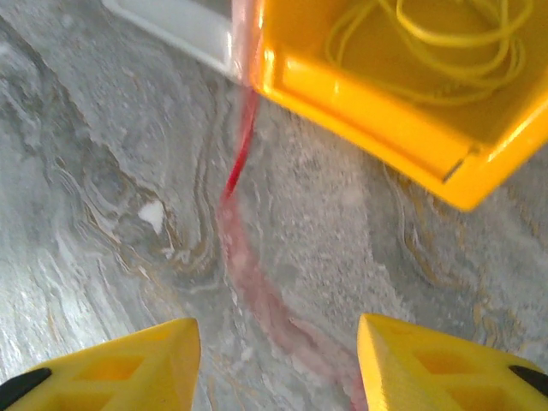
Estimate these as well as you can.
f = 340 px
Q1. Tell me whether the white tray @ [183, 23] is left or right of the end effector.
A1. left

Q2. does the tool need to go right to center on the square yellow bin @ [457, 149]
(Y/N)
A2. Y

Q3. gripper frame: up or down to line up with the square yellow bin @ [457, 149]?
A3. up

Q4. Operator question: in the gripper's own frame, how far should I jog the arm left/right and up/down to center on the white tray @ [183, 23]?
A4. left by 4.9 cm, up by 8.4 cm

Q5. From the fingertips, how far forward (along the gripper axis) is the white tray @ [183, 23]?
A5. 13.2 cm

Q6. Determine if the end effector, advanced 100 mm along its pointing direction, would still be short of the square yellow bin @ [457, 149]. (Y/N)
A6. N

